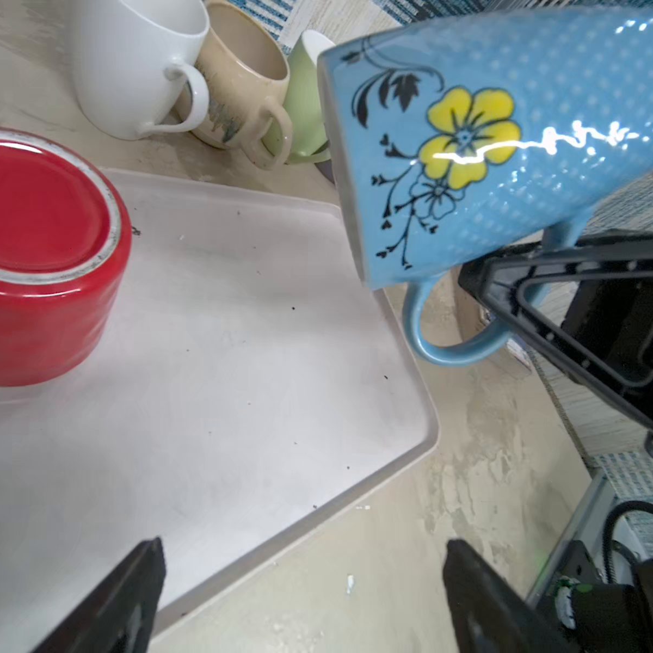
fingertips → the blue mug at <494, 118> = 12.0 cm
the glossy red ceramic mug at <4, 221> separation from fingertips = 13.9 cm
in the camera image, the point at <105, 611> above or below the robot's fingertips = Below
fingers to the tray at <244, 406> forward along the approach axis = 13.2 cm
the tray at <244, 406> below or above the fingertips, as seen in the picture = Above
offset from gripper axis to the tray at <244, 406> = Left by 4.3 cm and down by 7.4 cm
